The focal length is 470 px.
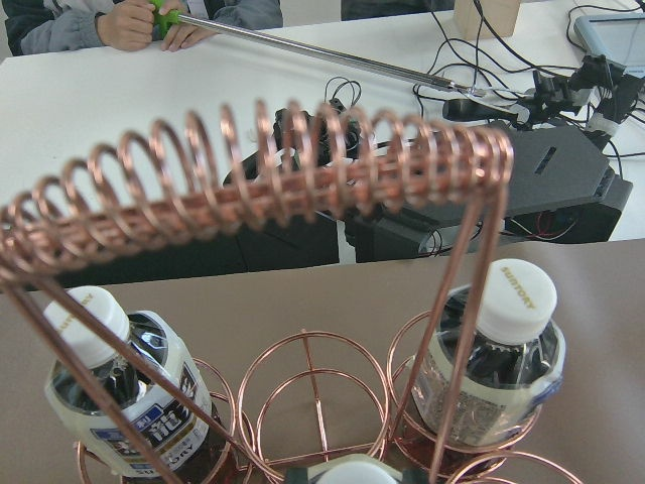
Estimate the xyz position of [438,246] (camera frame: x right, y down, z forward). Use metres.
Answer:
(0.152, 0.002, 0.616)

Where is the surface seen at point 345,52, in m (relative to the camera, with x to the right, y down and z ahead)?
(0.051, -0.441, 1.079)

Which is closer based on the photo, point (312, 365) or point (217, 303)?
point (312, 365)

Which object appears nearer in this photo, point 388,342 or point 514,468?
point 514,468

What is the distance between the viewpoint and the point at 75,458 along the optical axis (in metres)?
0.478

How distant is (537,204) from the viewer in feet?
1.927

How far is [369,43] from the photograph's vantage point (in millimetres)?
1073

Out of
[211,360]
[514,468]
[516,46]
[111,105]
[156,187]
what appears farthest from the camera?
[516,46]

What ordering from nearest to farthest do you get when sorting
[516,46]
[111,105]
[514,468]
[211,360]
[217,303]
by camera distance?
[514,468] < [211,360] < [217,303] < [111,105] < [516,46]

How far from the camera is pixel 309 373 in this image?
52.4cm

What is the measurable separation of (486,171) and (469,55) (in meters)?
0.980

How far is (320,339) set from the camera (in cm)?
56.3

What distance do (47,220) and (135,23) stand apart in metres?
1.049

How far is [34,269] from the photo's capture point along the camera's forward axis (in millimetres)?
159

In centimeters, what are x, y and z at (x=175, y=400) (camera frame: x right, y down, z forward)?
(-9.1, 9.7, 29.0)

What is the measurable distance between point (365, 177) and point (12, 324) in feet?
1.870

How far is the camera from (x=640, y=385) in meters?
0.541

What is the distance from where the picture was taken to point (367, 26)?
1114mm

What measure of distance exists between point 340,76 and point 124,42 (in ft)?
1.606

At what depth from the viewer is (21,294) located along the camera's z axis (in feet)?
0.584

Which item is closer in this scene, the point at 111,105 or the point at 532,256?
the point at 532,256

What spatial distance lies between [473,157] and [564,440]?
0.458m

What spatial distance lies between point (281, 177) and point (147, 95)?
94.2cm
